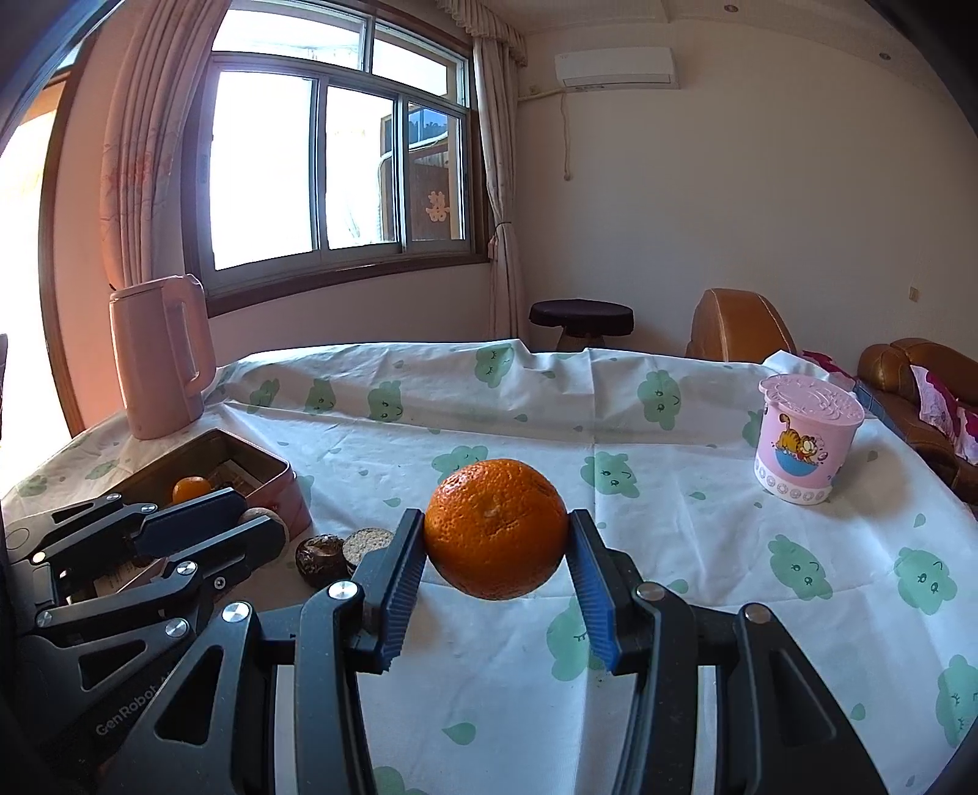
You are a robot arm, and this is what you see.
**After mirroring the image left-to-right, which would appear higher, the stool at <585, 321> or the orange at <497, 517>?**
the stool

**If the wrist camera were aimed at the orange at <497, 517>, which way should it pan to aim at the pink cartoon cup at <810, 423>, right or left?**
right

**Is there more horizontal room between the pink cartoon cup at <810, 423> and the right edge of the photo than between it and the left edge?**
no

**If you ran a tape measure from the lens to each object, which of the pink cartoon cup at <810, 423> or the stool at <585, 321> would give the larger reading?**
the stool

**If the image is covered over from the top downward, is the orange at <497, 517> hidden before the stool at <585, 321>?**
no

